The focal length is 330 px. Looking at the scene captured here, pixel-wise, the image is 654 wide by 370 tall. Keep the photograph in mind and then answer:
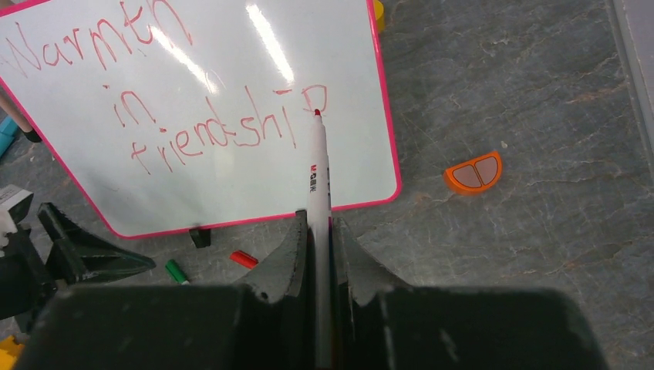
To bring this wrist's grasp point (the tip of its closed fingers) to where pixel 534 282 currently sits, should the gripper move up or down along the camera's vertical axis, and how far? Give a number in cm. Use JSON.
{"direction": "down", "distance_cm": 9.4}

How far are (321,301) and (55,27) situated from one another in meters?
0.408

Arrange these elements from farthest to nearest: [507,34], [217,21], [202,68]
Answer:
1. [507,34]
2. [202,68]
3. [217,21]

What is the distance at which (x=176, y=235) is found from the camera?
1.611 feet

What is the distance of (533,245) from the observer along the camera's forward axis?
389 millimetres

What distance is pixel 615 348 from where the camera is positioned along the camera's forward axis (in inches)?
13.81

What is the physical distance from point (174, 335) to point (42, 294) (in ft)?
1.172

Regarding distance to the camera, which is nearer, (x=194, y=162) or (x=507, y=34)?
(x=194, y=162)

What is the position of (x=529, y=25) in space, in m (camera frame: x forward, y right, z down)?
(0.448, 0.277, -0.219)

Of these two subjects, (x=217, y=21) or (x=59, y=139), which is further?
(x=59, y=139)

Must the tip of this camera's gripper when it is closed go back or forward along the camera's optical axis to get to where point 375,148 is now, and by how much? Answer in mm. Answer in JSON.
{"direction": "forward", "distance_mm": 221}

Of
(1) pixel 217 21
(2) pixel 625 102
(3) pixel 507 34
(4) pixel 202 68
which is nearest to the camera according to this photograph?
(1) pixel 217 21

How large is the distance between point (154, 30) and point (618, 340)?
57.8cm

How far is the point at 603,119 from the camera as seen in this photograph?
40.3cm

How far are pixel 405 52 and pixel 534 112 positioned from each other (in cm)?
19.0

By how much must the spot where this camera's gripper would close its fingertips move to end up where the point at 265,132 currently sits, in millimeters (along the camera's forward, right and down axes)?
(226, -66, -77)

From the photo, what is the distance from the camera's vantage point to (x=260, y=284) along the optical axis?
0.242 feet

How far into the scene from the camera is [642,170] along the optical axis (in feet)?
1.254

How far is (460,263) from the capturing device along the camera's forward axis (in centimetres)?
40.1

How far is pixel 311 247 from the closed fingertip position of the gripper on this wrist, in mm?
41

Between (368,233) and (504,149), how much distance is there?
20.3 cm

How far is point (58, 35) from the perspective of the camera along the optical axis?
0.338m

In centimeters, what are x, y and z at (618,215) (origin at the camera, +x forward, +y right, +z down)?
(37.7, 33.6, 3.3)

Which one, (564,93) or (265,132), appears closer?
(265,132)

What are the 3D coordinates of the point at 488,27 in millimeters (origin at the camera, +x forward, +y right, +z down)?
(460, 227, -222)

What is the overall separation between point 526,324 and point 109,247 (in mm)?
421

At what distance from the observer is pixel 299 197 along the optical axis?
41.8 centimetres
